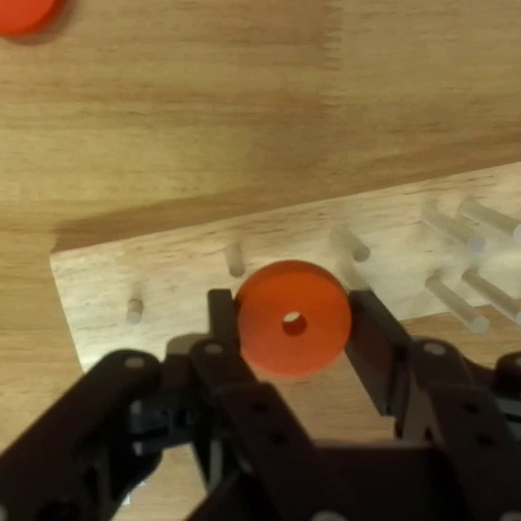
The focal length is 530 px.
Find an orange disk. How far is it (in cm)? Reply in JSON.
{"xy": [296, 293], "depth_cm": 15.7}
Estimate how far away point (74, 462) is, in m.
0.09
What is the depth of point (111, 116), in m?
0.19
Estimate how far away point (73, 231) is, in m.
0.20
